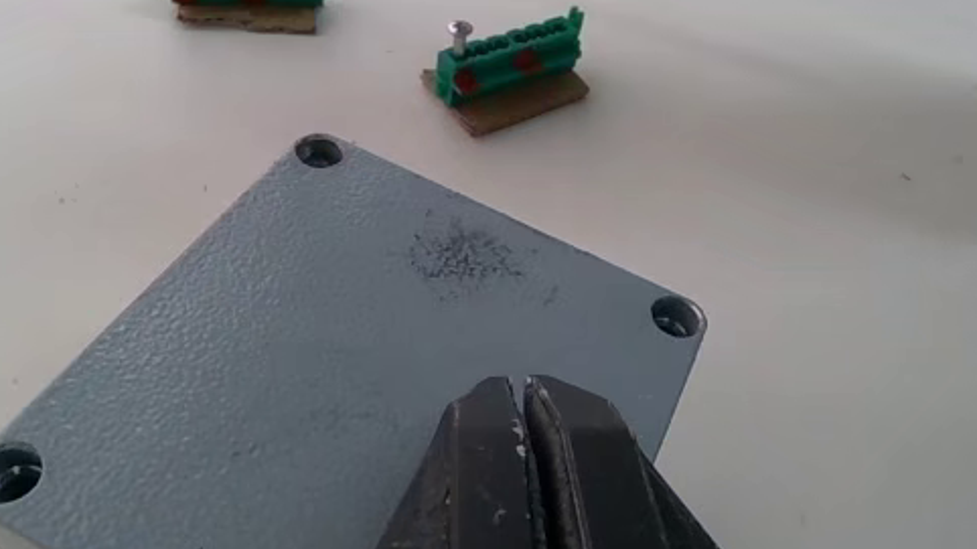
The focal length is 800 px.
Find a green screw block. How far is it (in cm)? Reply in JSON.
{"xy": [528, 53], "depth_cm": 22.1}
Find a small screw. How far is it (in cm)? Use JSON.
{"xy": [459, 29], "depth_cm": 20.9}
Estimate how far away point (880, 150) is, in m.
0.241
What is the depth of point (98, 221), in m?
0.184
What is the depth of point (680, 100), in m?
0.242
